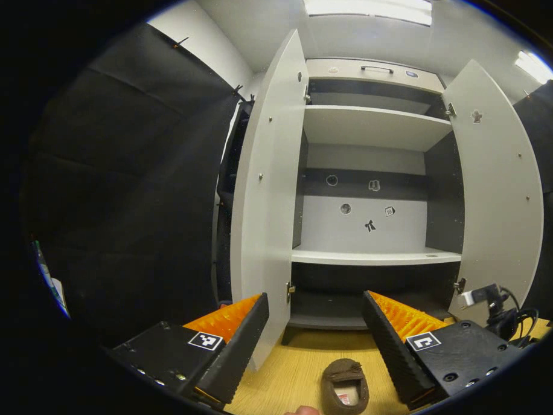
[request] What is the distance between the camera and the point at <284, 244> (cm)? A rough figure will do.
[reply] It's 37 centimetres away.
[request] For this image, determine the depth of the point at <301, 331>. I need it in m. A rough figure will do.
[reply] Close to 0.47 metres.
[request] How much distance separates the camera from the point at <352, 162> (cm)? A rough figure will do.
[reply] Roughly 66 centimetres from the viewpoint.
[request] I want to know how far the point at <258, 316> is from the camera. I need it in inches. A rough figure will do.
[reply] About 5 inches from the camera.
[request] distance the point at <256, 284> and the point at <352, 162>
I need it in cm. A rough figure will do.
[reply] Roughly 61 centimetres in a straight line.
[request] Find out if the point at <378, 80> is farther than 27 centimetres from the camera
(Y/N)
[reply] Y
